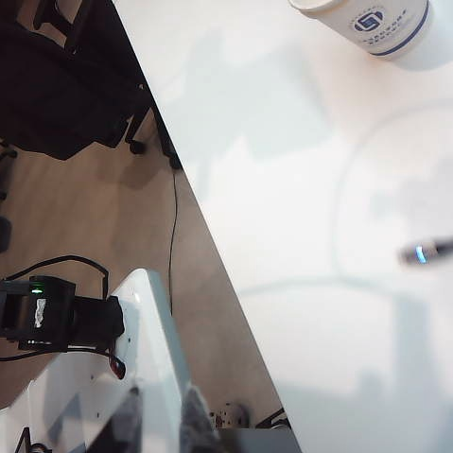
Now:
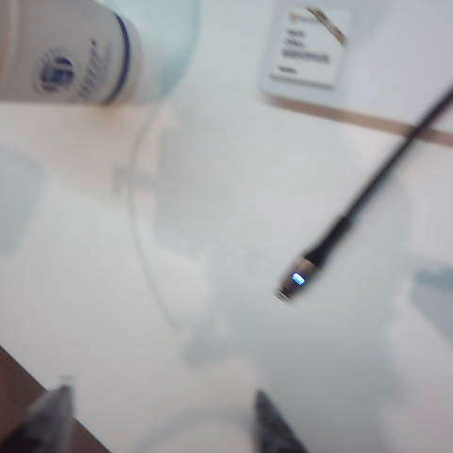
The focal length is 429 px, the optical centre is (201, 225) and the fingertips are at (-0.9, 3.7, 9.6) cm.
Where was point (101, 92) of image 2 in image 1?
[383, 45]
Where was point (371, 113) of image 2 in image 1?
out of view
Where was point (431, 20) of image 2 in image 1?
out of view
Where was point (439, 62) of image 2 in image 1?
out of view
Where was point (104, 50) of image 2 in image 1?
[406, 19]
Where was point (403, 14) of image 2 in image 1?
out of view
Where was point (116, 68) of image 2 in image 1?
[405, 34]
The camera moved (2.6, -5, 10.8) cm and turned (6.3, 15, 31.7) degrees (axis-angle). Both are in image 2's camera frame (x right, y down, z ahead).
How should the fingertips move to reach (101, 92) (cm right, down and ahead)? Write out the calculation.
In image 1: (383, 45)
Lens distortion: small
Corrected for the turn = (383, 45) rotated by (-6.3, -15, -31.7) degrees = (165, 69)
Disparity in x = 165 - 101 = 64 px
Pixels from centre = 165 - 201 = -36 px
Depth = (focal length × move right - pixels from centre × move ahead) / disparity = (429 × 2.6 - (-36) × 10.8) / 64 = (1115.4 - (-388.8)) / 64 = 1504.2 / 64 = 23.5 cm
Right of the camera = (x - centre x) × depth / focal length = (101 - 201) × 23.5 / 429 = -5.5 cm
Down from the camera = (y - centre y) × depth / focal length = (92 - 225) × 23.5 / 429 = -7.3 cm
From the fingertips = (right, down, depth) - fingertips = (-5.5, -7.3, 23.5) - (-0.9, 3.7, 9.6) = (-4.6, -11.0, 13.9) cm
Between the fingers? no
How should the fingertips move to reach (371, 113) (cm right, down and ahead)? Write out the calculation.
In image 1: out of view, so can't triangulate
Estimated depth ≈ 17.4 cm
Right of the camera = (x - centre x) × depth / focal length = (371 - 201) × 17.4 / 429 = 6.9 cm
Down from the camera = (y - centre y) × depth / focal length = (113 - 225) × 17.4 / 429 = -4.5 cm
From the fingertips = (right, down, depth) - fingertips = (6.9, -4.5, 17.4) - (-0.9, 3.7, 9.6) = (7.8, -8.2, 7.8) cm
Between the fingers? no
